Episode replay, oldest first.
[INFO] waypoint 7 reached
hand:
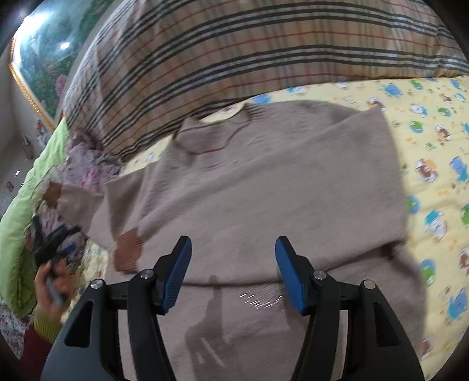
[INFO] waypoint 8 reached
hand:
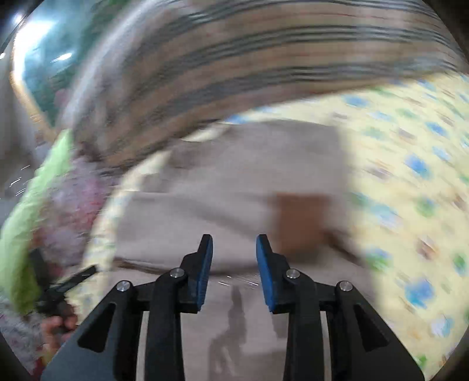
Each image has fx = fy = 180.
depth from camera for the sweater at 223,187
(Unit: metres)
0.269

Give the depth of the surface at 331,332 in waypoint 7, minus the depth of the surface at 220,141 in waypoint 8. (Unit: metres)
-0.284

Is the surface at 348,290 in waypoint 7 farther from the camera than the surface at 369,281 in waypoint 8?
No.

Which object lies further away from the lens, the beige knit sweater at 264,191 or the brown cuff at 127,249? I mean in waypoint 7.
brown cuff

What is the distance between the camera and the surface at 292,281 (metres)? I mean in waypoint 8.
0.071

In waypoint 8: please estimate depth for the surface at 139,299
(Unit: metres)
0.064

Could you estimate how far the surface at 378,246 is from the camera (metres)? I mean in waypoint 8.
0.135

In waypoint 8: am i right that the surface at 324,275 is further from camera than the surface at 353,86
No.

